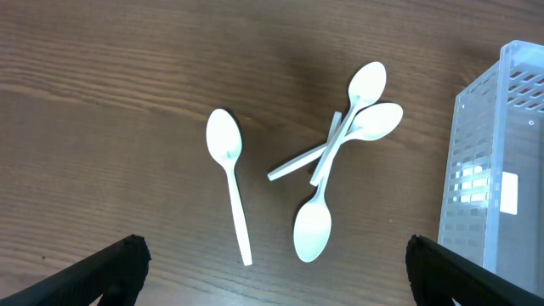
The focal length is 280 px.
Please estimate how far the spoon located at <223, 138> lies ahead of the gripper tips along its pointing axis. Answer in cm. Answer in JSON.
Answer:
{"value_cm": 21}
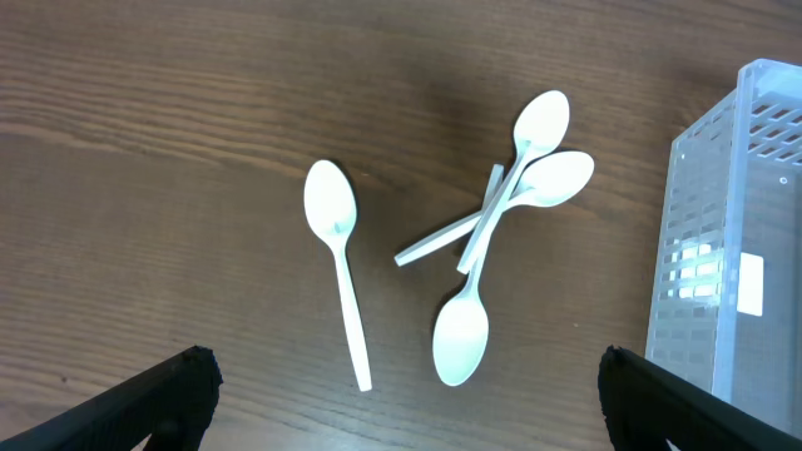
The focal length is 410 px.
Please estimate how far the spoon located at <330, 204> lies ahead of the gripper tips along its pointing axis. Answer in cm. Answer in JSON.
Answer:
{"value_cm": 21}
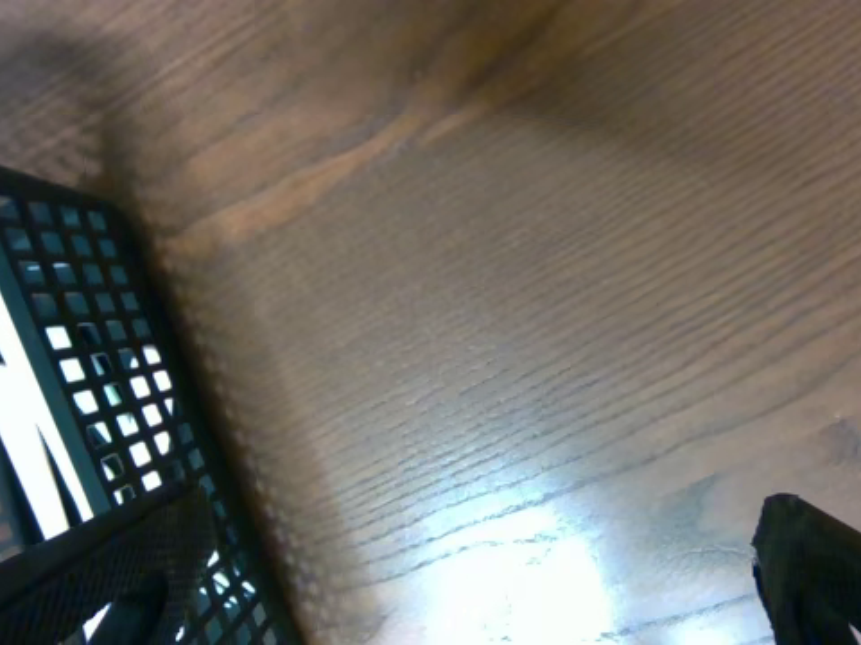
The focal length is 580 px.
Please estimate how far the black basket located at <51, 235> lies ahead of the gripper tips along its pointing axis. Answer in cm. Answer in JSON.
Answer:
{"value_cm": 14}
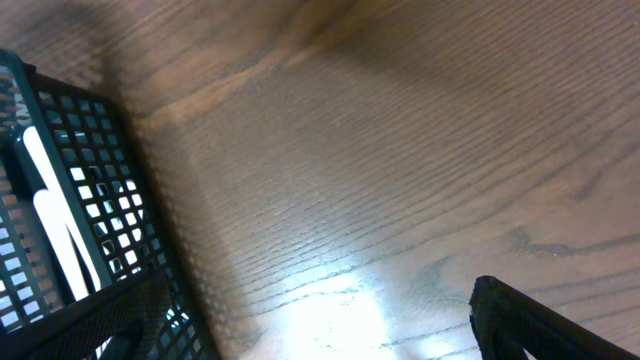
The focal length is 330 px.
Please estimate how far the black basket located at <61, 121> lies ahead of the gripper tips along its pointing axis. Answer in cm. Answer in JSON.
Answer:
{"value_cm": 12}
